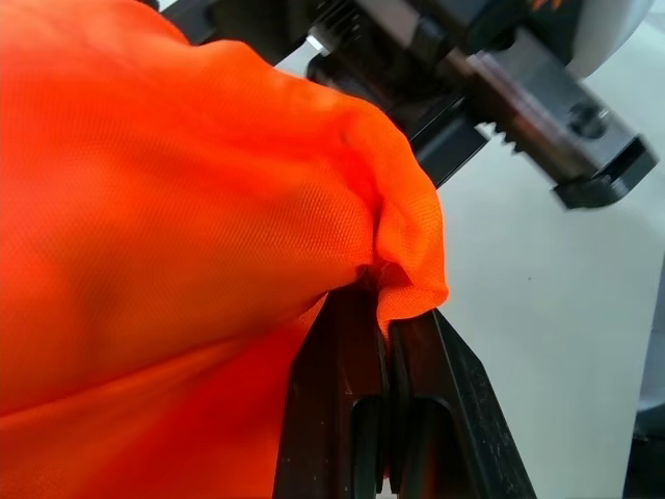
1. Check whether the spot at 350,68 lies at a greater depth than the spot at 159,123.
Yes.
2. Can you tell how far the orange pouch near 178,207 is from the camera (centimetres)?
6.1cm.
3. If I drew a straight line from the spot at 640,224 to the orange pouch near 178,207, how long would it be (centimetres)?
26.0cm.
4. Depth to the spot at 239,85, please. Use centimetres.
6.4cm.
